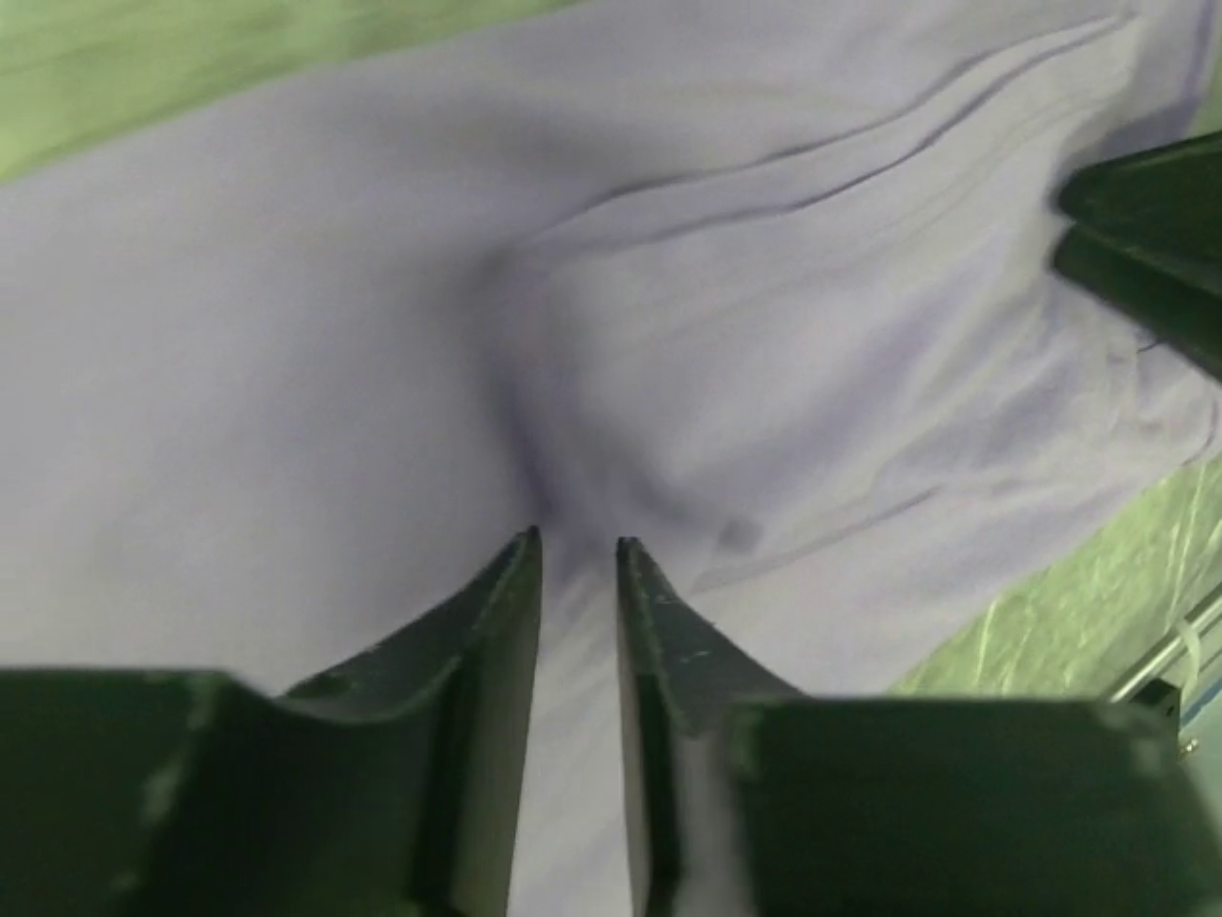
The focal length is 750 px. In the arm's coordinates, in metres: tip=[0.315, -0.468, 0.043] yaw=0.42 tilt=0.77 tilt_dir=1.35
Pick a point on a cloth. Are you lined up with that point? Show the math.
Cloth: pixel (673, 272)
Spot straight below the gripper: (523, 510)
Gap right in the picture ≈ 0.035 m
Gap up in the picture ≈ 0.053 m
Picture right, in the arm's axes = (cos(yaw), sin(yaw)) = (cos(0.42), sin(0.42)) = (0.913, 0.408)
Picture up, in the arm's axes = (-sin(yaw), cos(yaw)) = (-0.408, 0.913)
Move = gap right × picture right + gap up × picture up = 0.035 × (0.913, 0.408) + 0.053 × (-0.408, 0.913) = (0.010, 0.063) m
New position = tip + move = (0.315, -0.468) + (0.010, 0.063) = (0.325, -0.405) m
Length of the move = √(0.010² + 0.063²) = 0.064 m
Lined up (within 0.02 m)? 0.064 ≥ 0.02, so no
